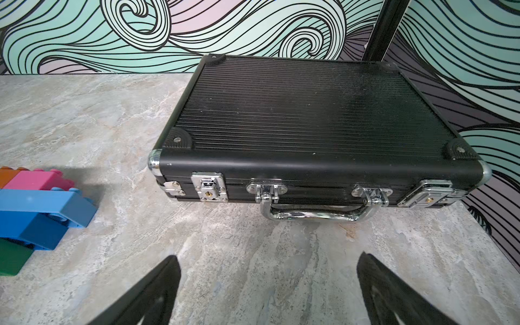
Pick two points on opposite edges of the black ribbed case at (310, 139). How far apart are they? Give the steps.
Physical span ≈ 29.6 cm
Edges: (161, 133), (471, 147)
Span in the image = √((471 − 161)² + (147 − 133)²) = 310 px
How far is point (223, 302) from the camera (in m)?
0.147
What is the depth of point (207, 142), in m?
0.166
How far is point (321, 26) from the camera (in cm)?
38.9
